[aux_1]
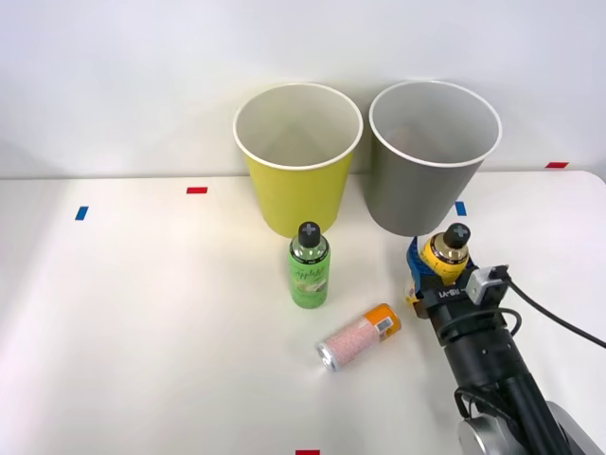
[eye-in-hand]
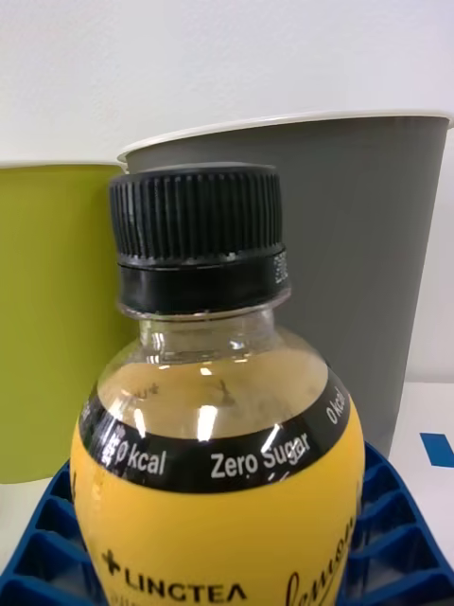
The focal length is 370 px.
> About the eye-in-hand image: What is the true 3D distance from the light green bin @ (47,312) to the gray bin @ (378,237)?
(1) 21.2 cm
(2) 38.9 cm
(1) 21.2 cm
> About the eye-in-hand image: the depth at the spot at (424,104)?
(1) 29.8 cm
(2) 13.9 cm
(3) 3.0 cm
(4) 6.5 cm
(1) 29.8 cm
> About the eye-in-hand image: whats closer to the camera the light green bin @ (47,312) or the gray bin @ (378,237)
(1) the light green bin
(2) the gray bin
(2) the gray bin
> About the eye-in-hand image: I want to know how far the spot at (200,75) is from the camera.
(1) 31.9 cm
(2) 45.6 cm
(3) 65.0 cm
(1) 31.9 cm
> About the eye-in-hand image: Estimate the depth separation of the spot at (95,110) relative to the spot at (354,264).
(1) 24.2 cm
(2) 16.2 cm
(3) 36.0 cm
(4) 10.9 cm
(2) 16.2 cm
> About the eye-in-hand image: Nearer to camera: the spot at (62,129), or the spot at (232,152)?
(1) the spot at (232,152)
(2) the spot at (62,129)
(1) the spot at (232,152)
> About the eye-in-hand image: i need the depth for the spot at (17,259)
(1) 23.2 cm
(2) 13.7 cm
(1) 23.2 cm
